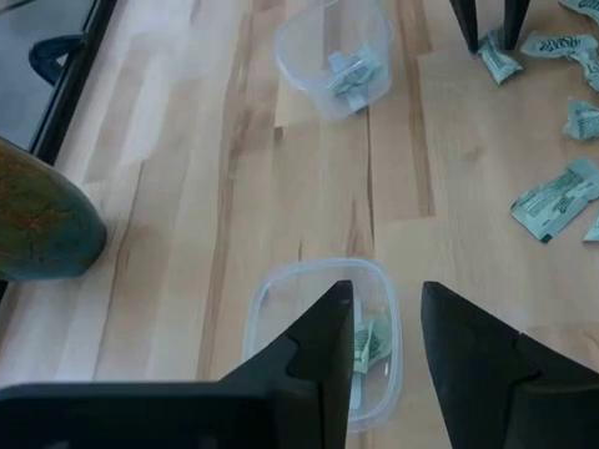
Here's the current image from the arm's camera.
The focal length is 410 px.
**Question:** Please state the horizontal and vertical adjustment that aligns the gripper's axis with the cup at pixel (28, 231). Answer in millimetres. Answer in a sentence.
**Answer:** The sideways and vertical offset from the gripper's axis to the cup at pixel (28, 231) is 242 mm left and 44 mm down.

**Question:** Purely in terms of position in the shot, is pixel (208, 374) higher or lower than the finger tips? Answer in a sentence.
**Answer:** In the shot, pixel (208, 374) appears lower than the finger tips.

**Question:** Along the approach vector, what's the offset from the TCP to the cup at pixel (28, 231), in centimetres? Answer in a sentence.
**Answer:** Counting only the direction the gripper points, the cup at pixel (28, 231) is ahead of the jaw tips by 17.0 cm.

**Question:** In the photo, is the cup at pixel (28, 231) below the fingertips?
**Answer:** No.

